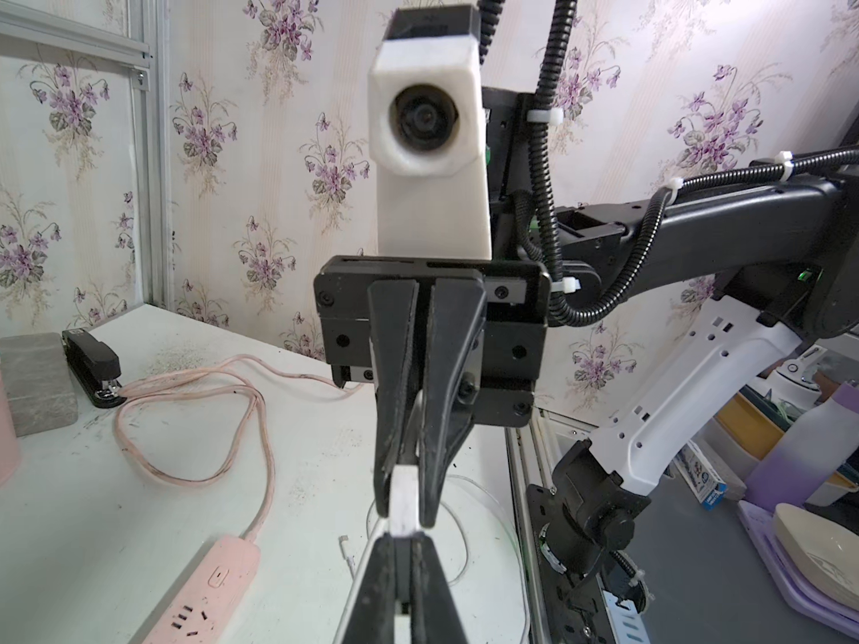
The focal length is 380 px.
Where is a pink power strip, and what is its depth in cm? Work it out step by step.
Location: (181, 640)
Edges: (171, 603), (218, 637)
Size in the image = sqrt((218 - 171)**2 + (637 - 603)**2) = 58 px
Real size ~ 4.7 cm
Depth = focal length * real size / size in the image = 380 * 4.7 / 58 = 30.8 cm
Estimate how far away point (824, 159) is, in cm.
28.4
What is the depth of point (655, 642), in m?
0.424
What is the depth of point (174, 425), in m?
0.507
